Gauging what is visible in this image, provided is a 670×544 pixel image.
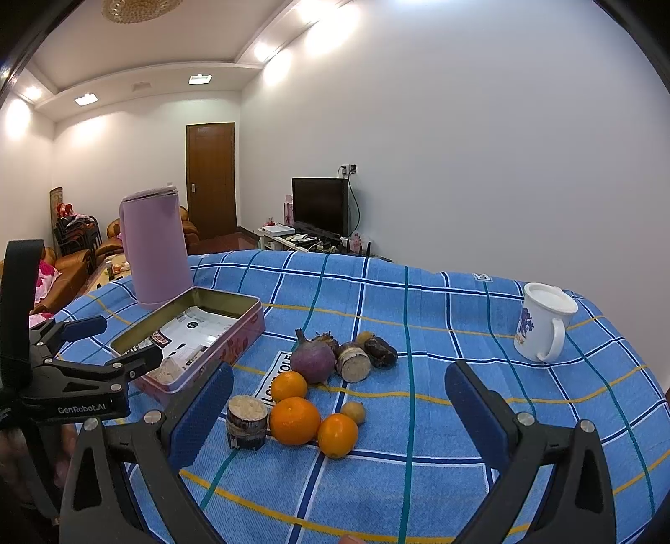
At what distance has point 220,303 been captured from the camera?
0.395m

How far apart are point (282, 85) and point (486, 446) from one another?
3389 millimetres

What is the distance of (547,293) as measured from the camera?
299 mm

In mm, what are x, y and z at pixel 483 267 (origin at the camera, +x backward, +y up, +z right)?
(-1219, 113, 772)

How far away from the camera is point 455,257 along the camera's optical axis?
1343 mm

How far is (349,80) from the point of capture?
1.551m

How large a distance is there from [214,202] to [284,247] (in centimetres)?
258.2

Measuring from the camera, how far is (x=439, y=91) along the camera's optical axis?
107.7cm

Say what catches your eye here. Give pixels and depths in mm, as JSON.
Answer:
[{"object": "purple round root", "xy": [313, 360], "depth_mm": 263}, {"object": "desk", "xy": [418, 418], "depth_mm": 225}]

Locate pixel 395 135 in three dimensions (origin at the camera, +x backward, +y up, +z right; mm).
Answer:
(-1427, 993, 369)

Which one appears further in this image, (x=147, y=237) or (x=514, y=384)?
(x=147, y=237)

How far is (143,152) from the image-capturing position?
276.9 cm

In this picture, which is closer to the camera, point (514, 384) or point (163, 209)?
point (514, 384)

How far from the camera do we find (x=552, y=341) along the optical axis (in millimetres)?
266

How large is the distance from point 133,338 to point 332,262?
37.1 centimetres

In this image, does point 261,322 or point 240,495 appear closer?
point 240,495

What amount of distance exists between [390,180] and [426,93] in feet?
2.133

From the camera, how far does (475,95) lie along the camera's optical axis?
929 millimetres
